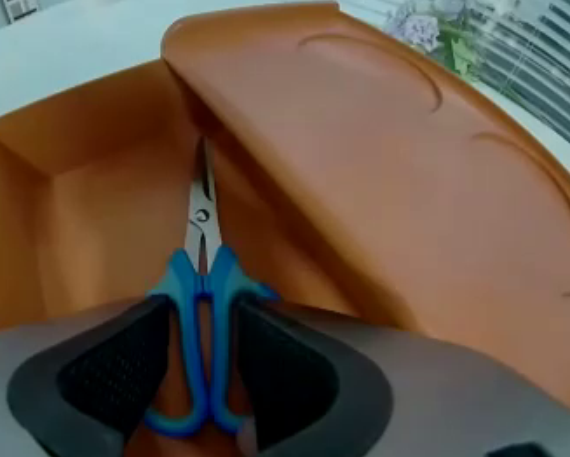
If I'm looking through this camera, how far away is the surface at [192, 67]?
10.9 cm
Roughly how far is the surface at [105, 161] from the orange box at [49, 225] in the actual scene?
5.2 cm
What distance is the surface at [105, 161] from the camera at?
13.2 cm
Who is nearer to the camera, the surface at [183, 6] or the surface at [39, 307]?
the surface at [39, 307]
